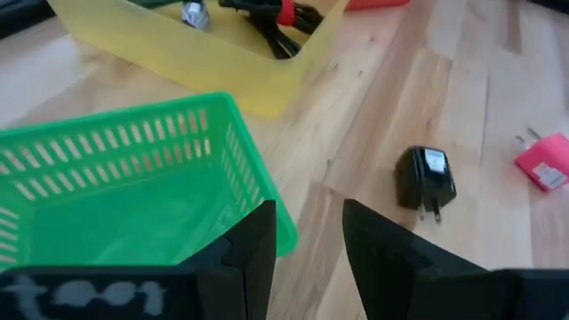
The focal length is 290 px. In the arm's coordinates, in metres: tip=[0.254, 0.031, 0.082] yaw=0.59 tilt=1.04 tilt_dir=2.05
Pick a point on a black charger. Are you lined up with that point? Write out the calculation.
Black charger: at (425, 188)
Going straight down, the gripper lands at: (297, 243)
Offset right in the picture ~ 0.096 m
Offset up in the picture ~ 0.057 m
Picture right, in the arm's axes = (cos(yaw), sin(yaw)) = (cos(0.59), sin(0.59)) = (0.831, 0.556)
Picture up, in the arm's axes = (-sin(yaw), cos(yaw)) = (-0.556, 0.831)
Move = offset right * picture right + offset up * picture up = 0.096 * (0.831, 0.556) + 0.057 * (-0.556, 0.831) = (0.048, 0.101) m
Goal = tip + move = (0.254, 0.031) + (0.048, 0.101) = (0.302, 0.132) m
Length of the move = sqrt(0.048**2 + 0.101**2) = 0.112 m
Lined up (within 0.02 m)? 0.112 >= 0.02, so no
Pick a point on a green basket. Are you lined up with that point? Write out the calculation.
Green basket: at (131, 181)
Going straight down, the gripper lands at: (297, 243)
Offset right in the picture ~ -0.105 m
Offset up in the picture ~ 0.062 m
Picture right, in the arm's axes = (cos(yaw), sin(yaw)) = (cos(0.59), sin(0.59)) = (0.831, 0.556)
Picture up, in the arm's axes = (-sin(yaw), cos(yaw)) = (-0.556, 0.831)
Move = offset right * picture right + offset up * picture up = -0.105 * (0.831, 0.556) + 0.062 * (-0.556, 0.831) = (-0.122, -0.007) m
Goal = tip + move = (0.254, 0.031) + (-0.122, -0.007) = (0.132, 0.024) m
Length of the move = sqrt((-0.122)**2 + (-0.007)**2) = 0.122 m
Lined up (within 0.02 m)? 0.122 >= 0.02, so no
